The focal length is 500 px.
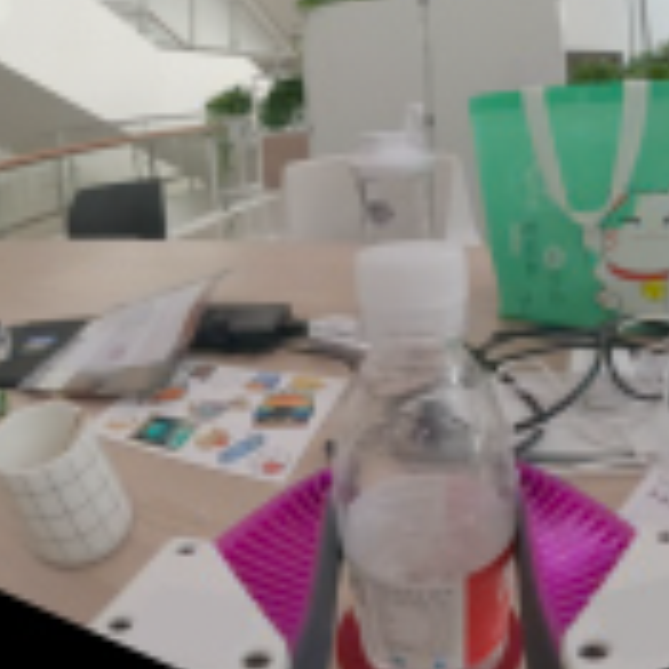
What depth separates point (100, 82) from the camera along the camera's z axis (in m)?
3.488

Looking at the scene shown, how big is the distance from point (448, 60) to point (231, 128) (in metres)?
1.538

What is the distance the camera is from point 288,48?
567.1 centimetres

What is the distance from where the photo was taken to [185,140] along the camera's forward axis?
14.498ft

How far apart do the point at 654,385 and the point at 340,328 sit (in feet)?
0.980

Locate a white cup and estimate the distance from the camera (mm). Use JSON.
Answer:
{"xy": [48, 488], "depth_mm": 235}

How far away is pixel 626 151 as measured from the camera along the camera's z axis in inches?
14.70

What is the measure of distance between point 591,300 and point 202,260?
678 mm

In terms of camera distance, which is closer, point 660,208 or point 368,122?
point 660,208

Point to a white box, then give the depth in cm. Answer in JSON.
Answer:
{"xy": [380, 191], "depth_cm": 48.5}

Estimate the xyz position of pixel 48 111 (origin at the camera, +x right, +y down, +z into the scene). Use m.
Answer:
(-2.446, -1.670, 3.274)

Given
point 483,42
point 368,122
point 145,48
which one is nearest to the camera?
point 483,42

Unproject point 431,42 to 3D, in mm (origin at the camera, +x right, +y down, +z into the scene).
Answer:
(483, -1587, 2363)

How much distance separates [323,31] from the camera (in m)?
2.543

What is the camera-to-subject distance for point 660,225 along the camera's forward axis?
1.257ft

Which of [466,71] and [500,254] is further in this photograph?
[466,71]

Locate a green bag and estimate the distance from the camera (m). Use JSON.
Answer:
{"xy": [597, 197], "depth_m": 0.407}

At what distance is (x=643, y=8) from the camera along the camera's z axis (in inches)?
174.44

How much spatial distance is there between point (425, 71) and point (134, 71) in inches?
112.59

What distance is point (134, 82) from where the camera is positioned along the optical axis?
3.825 m

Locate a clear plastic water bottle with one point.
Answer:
[425, 483]
